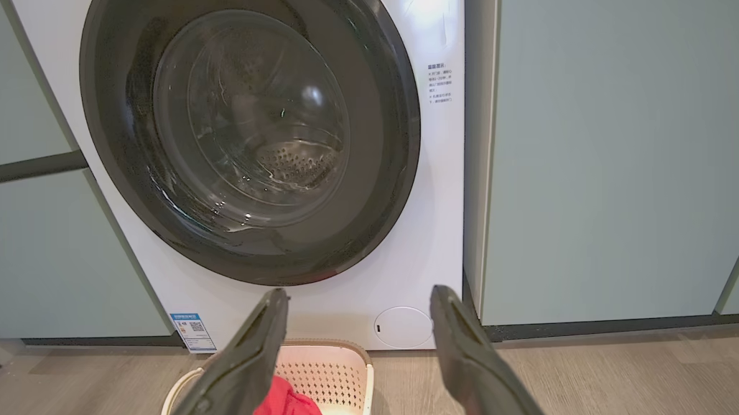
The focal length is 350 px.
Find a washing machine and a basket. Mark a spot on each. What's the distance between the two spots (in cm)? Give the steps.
Washing machine: at (261, 95), depth: about 50.1 cm
Basket: at (325, 367), depth: about 60.3 cm
Offset across the image: about 43.3 cm
Depth offset = 60.3 - 50.1 = 10.2 cm
Distance = sqrt(offset across the image^2 + depth offset^2) = sqrt(43.3^2 + 10.2^2) = 44.5 cm
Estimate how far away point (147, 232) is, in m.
0.625
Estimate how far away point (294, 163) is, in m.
0.545
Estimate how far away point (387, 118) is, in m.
0.448
